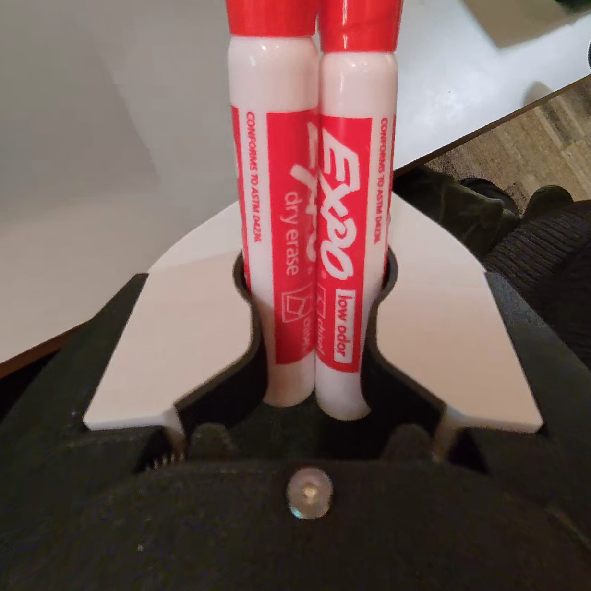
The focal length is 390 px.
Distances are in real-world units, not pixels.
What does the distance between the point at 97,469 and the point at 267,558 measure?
0.094 feet

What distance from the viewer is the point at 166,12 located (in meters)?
0.17

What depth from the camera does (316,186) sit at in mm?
80

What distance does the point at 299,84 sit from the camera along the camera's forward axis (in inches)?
2.53

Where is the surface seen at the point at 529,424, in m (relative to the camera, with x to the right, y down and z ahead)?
(0.038, 0.019, 0.065)

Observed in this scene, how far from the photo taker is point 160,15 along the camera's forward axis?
0.569 feet

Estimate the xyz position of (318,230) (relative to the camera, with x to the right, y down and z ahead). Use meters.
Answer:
(0.006, -0.016, 0.087)

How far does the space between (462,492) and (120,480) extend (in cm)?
4.7

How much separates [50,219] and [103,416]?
110 mm

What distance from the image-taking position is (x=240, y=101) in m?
0.07

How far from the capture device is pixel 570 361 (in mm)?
72

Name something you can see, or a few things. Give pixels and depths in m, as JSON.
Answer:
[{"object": "white table", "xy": [30, 18], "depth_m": 0.153}]

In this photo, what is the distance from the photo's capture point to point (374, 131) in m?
0.07

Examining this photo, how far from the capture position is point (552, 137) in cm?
145.0
